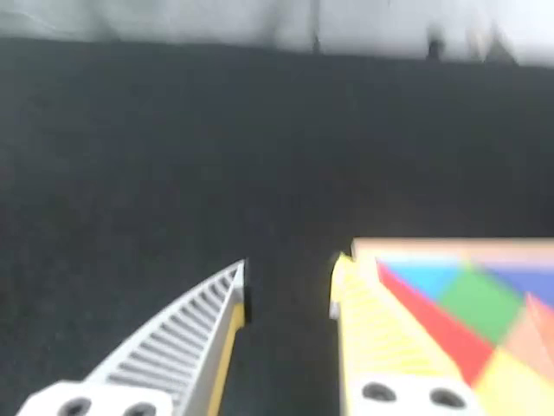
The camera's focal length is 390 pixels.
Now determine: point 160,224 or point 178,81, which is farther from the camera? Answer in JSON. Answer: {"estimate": "point 178,81"}
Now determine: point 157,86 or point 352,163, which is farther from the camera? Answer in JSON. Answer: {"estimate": "point 157,86"}
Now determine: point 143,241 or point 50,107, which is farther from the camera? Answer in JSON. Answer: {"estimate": "point 50,107"}
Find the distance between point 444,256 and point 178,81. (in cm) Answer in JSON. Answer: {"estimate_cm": 24.2}
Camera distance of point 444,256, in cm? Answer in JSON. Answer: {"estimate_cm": 21.9}
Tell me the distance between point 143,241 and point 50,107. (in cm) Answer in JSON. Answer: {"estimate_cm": 15.7}
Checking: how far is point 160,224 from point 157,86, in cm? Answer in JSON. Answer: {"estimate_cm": 14.4}
